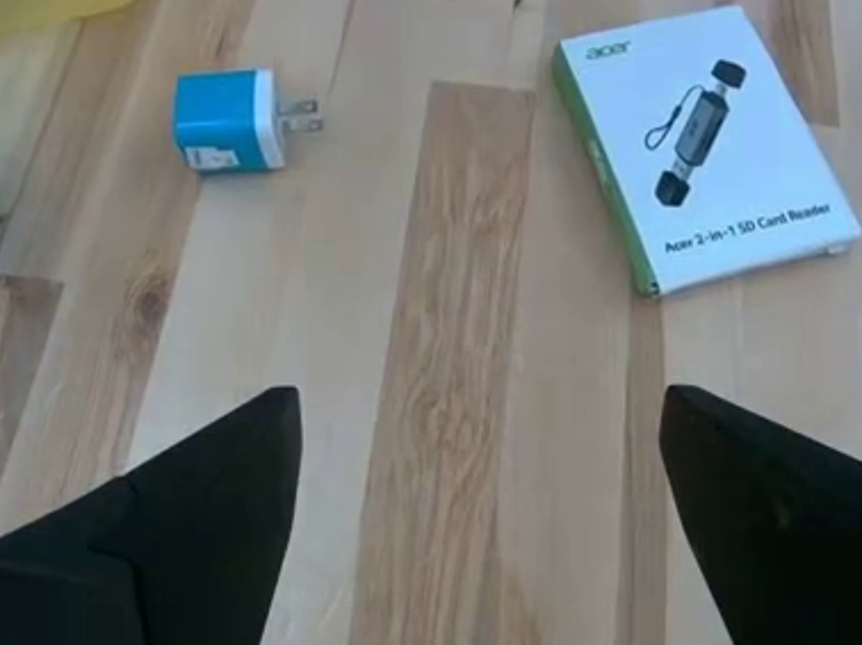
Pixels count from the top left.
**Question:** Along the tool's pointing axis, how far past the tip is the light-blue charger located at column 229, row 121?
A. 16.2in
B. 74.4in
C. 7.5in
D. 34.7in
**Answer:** C

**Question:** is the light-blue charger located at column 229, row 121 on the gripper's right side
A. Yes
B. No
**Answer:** B

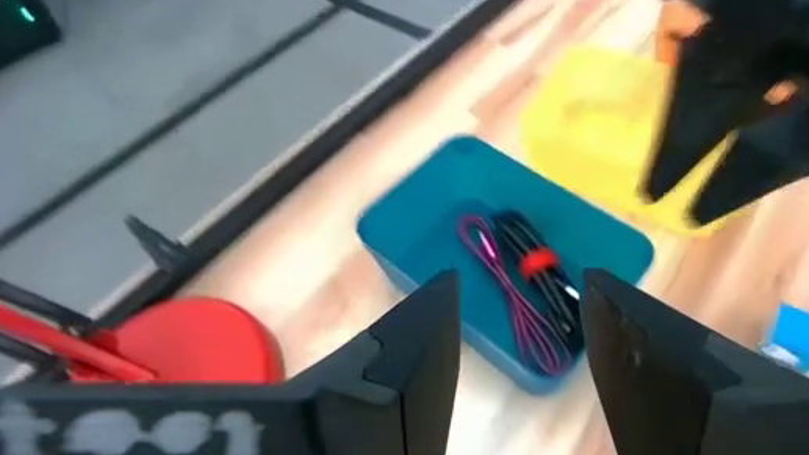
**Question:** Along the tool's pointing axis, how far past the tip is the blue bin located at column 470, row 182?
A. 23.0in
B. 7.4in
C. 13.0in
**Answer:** C

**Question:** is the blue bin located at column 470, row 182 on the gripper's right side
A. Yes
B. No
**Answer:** B

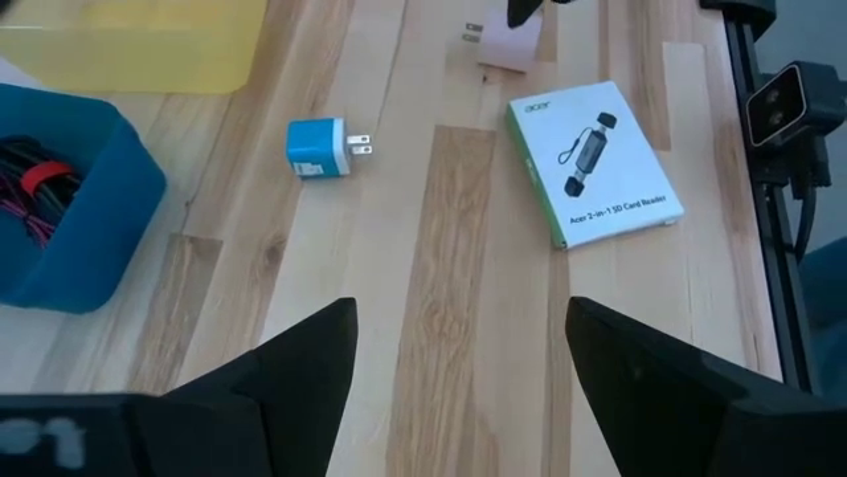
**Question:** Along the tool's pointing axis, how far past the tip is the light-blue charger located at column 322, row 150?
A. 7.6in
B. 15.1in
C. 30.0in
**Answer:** A

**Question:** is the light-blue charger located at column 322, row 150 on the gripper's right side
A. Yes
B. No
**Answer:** B

